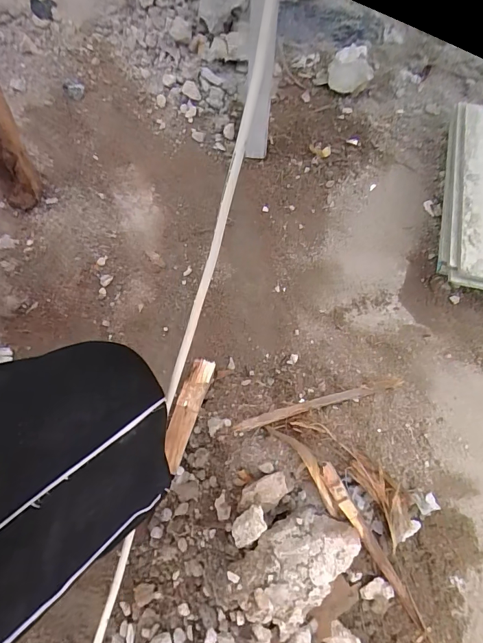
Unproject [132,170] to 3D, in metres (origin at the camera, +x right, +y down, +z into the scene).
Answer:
(-0.188, -0.260, 0.677)

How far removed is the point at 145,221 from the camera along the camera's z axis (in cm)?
64.5

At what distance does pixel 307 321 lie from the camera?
577mm

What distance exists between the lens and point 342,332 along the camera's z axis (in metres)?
0.565

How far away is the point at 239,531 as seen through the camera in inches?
16.22

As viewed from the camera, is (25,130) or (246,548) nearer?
(246,548)

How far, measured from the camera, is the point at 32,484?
241mm

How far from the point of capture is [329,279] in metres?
0.605

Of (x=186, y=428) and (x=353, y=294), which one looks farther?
(x=353, y=294)

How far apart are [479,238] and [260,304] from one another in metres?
0.310

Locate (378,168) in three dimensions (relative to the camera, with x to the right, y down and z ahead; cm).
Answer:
(23.3, -26.1, 67.0)

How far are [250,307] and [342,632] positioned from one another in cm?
40.7

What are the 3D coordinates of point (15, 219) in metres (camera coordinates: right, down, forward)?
(-0.365, -0.164, 0.635)

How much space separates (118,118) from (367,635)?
34.18 inches

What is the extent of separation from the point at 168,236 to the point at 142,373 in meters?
0.353

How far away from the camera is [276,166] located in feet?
2.197

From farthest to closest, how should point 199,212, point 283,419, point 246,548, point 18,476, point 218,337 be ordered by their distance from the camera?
point 199,212
point 218,337
point 283,419
point 246,548
point 18,476

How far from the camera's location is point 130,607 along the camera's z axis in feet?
1.517

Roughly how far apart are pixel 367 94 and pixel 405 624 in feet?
2.603

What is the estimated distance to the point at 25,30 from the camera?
2.464 ft

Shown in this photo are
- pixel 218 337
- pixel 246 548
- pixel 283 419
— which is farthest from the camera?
pixel 218 337

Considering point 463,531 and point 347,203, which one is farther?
point 347,203

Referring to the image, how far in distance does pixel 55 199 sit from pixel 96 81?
29.1 cm
